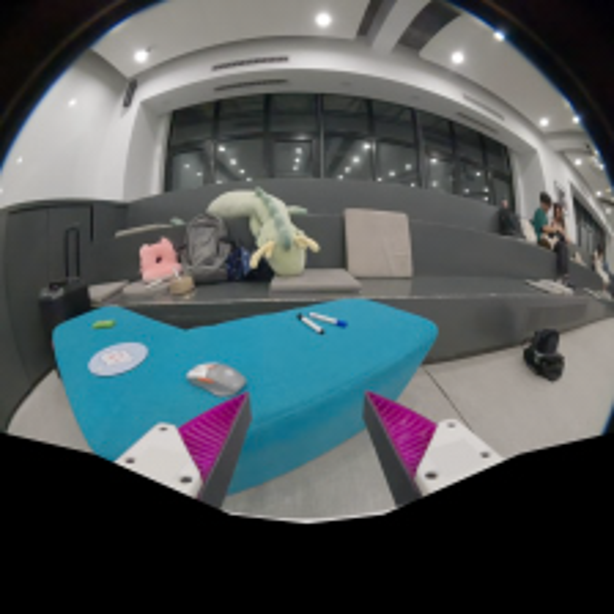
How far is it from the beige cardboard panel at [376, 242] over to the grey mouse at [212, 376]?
1.40 meters
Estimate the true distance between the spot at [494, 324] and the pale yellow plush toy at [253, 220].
1.72 meters
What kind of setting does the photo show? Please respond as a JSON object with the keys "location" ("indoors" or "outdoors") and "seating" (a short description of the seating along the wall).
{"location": "indoors", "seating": "grey tiered bench seating"}
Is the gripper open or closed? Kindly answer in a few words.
The gripper is open.
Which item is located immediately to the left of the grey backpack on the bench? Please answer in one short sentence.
A pink plush-like item is immediately to the left of the grey backpack.
